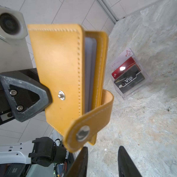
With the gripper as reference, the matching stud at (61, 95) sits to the left.
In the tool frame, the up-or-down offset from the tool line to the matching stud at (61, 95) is 4.5 cm up.
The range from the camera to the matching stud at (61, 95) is 9.5 cm.
